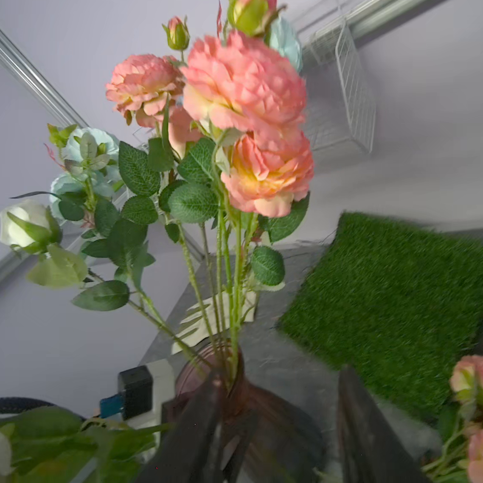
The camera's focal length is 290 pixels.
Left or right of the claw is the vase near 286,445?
right
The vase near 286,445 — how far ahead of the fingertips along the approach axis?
0.153 m
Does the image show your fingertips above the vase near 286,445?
yes
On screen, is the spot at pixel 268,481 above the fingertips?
no
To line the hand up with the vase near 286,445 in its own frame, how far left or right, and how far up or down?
0.011 m to the right / 0.325 m down
